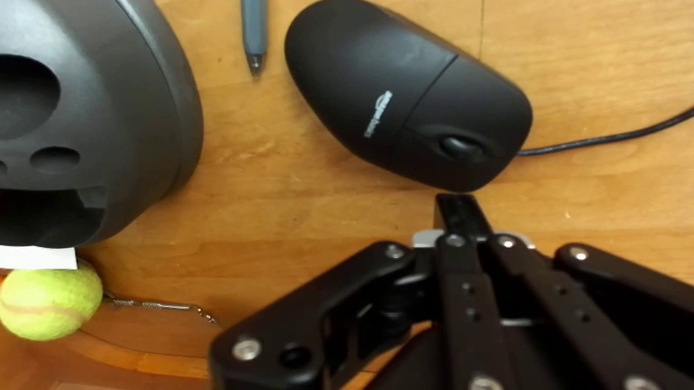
> Which way should I push the grey pen at (253, 8) to get it closer to the mouse at (399, 91): right or left, from the camera's view?
right
> A point one quarter of the way from the mouse at (399, 91) toward the grey pen at (253, 8) lies on which side of the mouse at (399, 91), left or right?
left
